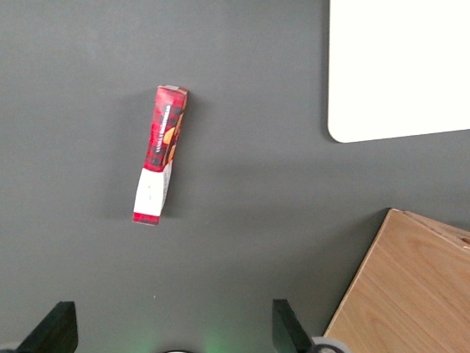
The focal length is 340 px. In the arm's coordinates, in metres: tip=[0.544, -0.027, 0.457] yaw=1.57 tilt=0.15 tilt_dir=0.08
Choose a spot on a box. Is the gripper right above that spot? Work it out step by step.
Box: pixel (161, 152)
Spot straight below the gripper: (185, 144)
Gap right in the picture ≈ -0.033 m
Gap up in the picture ≈ 0.005 m, ignoring height (the point only appears below the landing spot because of the viewpoint)
Picture right, in the arm's axes = (cos(yaw), sin(yaw)) = (cos(1.57), sin(1.57)) = (0.001, 1.000)
Picture up, in the arm's axes = (-sin(yaw), cos(yaw)) = (-1.000, 0.001)
Move = gap right × picture right + gap up × picture up = -0.033 × (0.001, 1.000) + 0.005 × (-1.000, 0.001) = (-0.005, -0.033) m
Goal = tip + move = (0.544, -0.027) + (-0.005, -0.033) = (0.539, -0.060) m
Length of the move = √((-0.005)² + (-0.033)²) = 0.033 m
Lined up (within 0.02 m)? 0.033 ≥ 0.02, so no
